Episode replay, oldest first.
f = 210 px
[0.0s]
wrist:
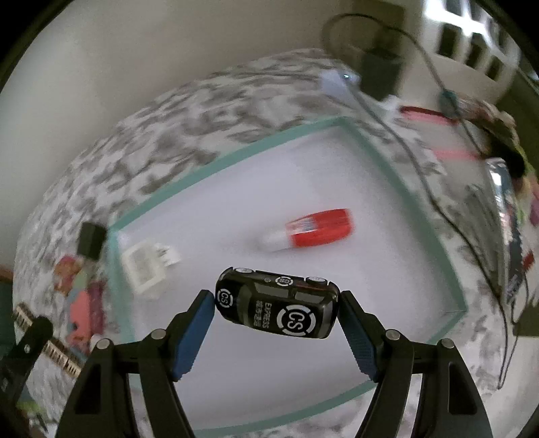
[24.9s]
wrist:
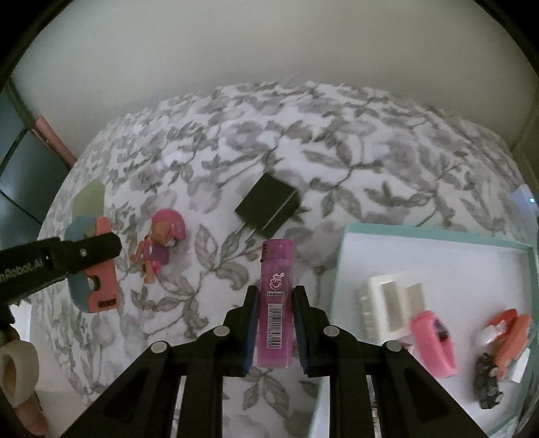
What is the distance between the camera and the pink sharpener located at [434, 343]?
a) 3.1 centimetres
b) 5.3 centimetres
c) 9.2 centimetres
c)

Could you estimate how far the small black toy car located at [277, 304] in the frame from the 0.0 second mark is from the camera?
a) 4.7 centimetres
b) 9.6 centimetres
b)

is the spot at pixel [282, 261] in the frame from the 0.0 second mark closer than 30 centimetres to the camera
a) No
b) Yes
b)

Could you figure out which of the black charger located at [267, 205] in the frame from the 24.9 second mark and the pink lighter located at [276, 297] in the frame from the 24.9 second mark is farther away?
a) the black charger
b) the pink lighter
a)

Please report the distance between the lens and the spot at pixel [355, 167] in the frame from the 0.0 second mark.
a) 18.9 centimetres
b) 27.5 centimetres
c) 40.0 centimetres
a)

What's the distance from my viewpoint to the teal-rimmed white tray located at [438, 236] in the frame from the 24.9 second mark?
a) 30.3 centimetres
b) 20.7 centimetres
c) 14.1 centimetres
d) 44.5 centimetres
c)

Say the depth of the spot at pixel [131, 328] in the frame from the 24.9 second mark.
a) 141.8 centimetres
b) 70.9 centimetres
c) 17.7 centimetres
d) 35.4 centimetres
c)

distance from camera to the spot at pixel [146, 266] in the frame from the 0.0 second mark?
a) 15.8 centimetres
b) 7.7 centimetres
a)

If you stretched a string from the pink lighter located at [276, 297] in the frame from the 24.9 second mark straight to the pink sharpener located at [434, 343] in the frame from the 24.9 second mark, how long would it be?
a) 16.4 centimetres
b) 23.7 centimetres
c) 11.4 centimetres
c)

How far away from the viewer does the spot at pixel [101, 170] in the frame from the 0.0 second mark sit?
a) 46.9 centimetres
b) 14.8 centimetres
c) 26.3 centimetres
c)

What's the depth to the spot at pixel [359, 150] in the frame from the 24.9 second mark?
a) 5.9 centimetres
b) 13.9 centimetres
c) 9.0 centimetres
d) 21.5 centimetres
d)

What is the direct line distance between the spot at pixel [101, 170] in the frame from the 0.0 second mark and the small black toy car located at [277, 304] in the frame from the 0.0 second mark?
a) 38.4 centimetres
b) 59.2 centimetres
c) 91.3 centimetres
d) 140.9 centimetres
a)

